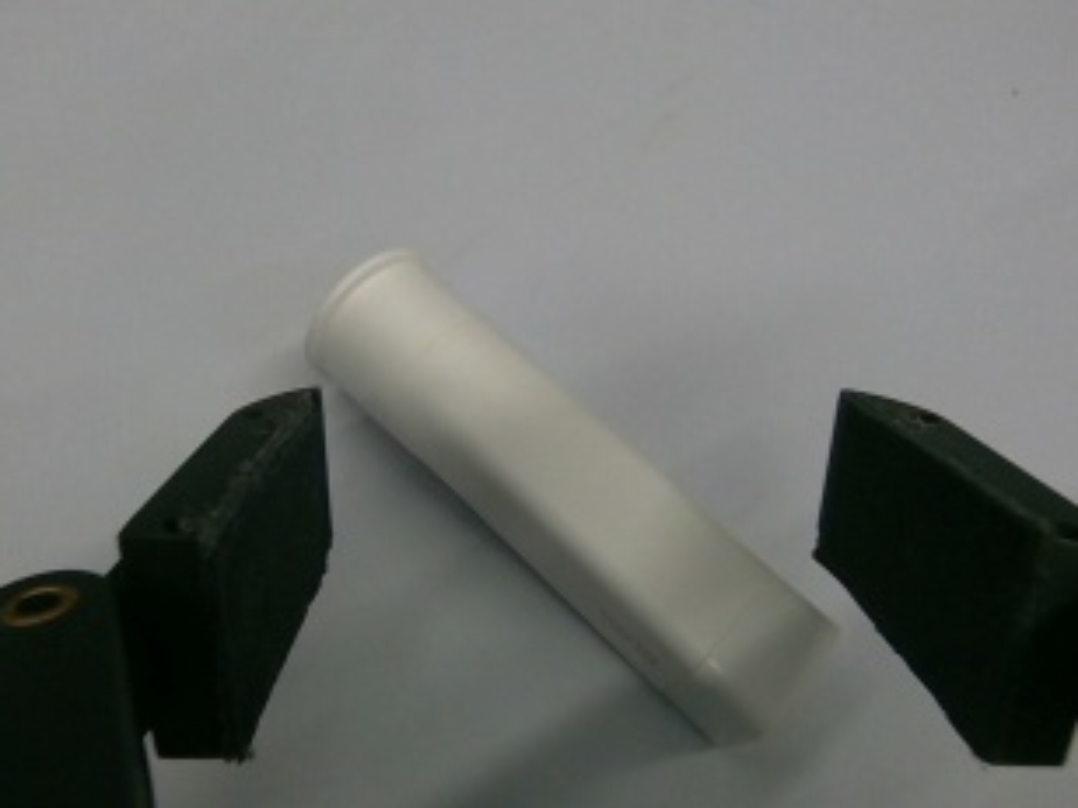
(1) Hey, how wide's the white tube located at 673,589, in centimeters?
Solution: About 2.4cm, judging by the image.
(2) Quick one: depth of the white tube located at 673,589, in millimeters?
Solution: Roughly 108mm.
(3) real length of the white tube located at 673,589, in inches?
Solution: 3.7in or so.
